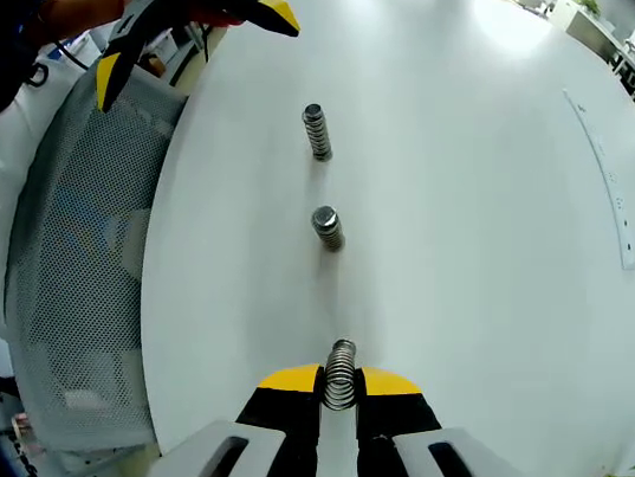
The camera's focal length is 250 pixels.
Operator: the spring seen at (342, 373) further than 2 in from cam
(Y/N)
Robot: Y.
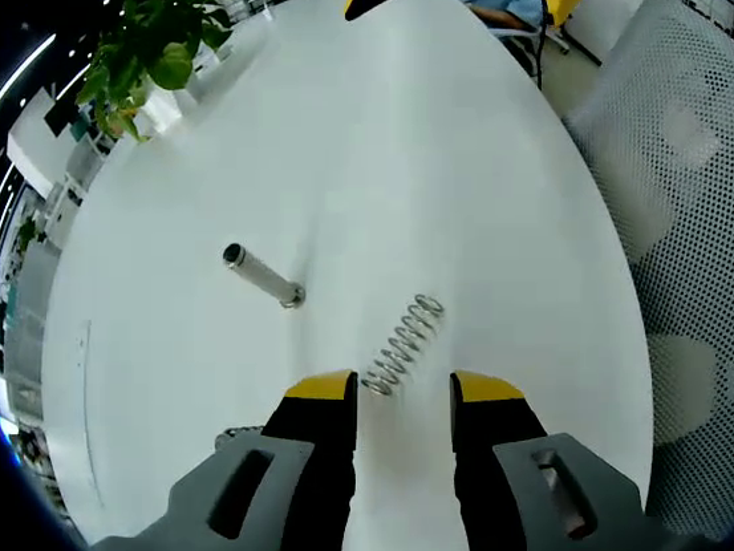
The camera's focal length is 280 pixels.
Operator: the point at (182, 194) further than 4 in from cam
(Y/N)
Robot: Y.
